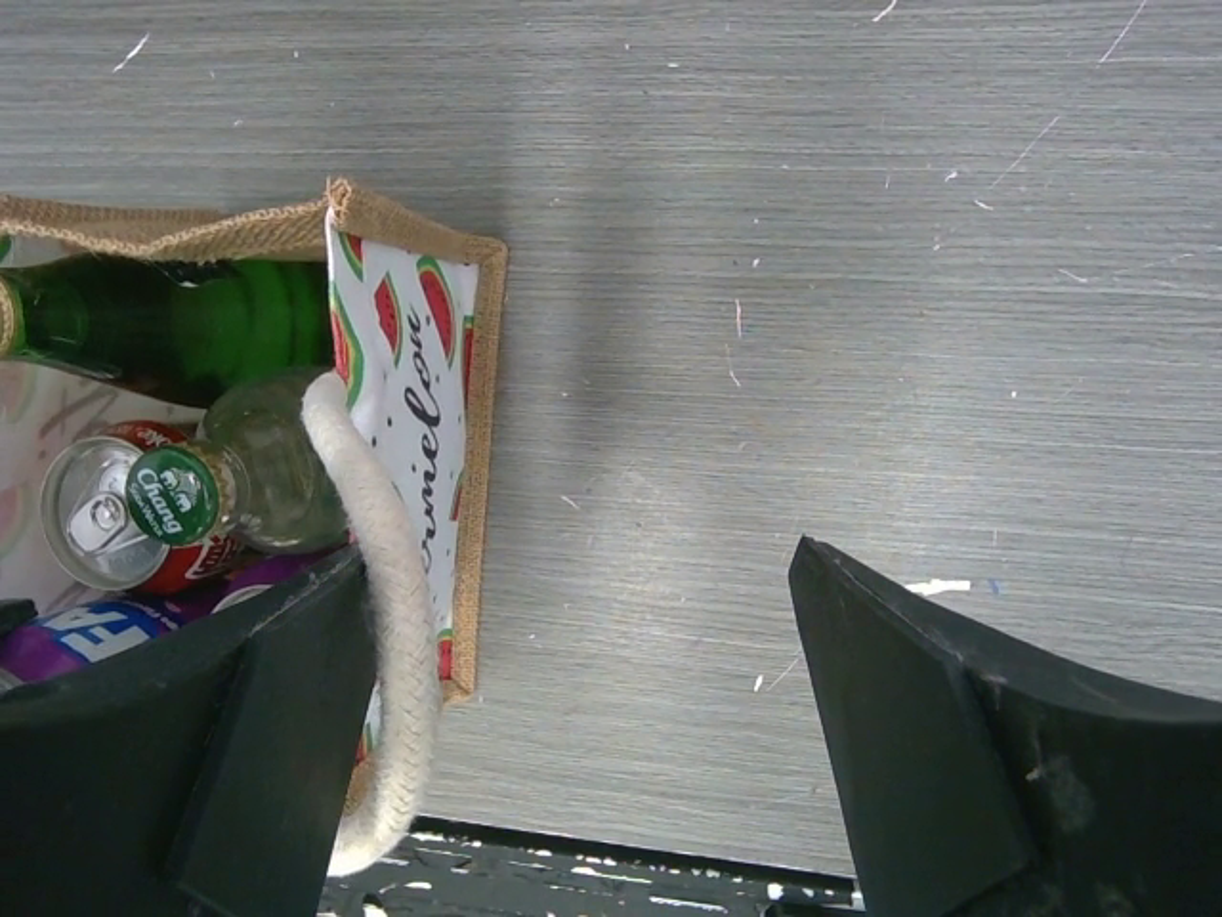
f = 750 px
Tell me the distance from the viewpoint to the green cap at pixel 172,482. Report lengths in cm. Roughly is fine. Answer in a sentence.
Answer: Seen from the camera, the green cap at pixel 172,482 lies at a depth of 19 centimeters.
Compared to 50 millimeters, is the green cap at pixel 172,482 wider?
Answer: No.
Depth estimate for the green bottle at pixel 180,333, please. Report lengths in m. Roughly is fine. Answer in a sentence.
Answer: Measured from the camera, the green bottle at pixel 180,333 is 0.24 meters away.
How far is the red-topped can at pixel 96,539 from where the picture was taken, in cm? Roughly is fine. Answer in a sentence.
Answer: The red-topped can at pixel 96,539 lies at roughly 26 centimeters from the camera.
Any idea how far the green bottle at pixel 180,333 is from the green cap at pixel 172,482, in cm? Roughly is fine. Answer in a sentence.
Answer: The distance of the green bottle at pixel 180,333 from the green cap at pixel 172,482 is about 7 centimeters.
